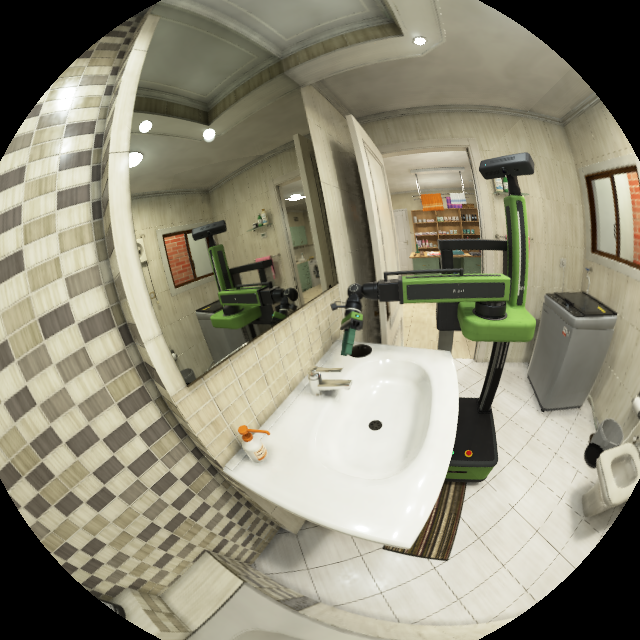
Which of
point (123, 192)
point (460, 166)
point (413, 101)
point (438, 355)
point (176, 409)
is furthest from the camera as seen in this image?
point (460, 166)

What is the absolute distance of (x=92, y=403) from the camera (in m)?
0.263

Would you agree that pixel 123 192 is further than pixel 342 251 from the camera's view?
No

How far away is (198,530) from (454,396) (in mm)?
1041

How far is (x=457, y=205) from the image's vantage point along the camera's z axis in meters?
3.247

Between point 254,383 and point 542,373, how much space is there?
6.952 feet

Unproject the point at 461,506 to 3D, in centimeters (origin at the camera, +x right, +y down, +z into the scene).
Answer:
(80.4, 105.9, 69.6)

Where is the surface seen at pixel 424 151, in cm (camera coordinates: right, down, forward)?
(96.3, -155.3, 138.7)

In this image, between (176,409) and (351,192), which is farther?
(351,192)

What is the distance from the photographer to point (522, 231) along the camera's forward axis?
21.32 inches

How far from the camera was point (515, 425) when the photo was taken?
3.340 ft

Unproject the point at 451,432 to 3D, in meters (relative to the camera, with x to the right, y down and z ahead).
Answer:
(0.367, 0.314, 0.465)

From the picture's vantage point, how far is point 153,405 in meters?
0.413

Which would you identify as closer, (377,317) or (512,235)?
(512,235)

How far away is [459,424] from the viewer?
3.335 ft

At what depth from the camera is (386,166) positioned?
9.750ft

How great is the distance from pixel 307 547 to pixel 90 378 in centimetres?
126.1

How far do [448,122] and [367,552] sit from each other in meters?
3.133

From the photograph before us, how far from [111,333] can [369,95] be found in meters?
2.130

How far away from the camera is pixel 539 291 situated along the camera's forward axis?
4.185ft

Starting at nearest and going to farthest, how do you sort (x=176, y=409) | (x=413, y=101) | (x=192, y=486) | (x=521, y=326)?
(x=176, y=409), (x=192, y=486), (x=521, y=326), (x=413, y=101)

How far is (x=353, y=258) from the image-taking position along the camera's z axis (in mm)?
1360

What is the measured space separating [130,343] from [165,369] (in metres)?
0.132
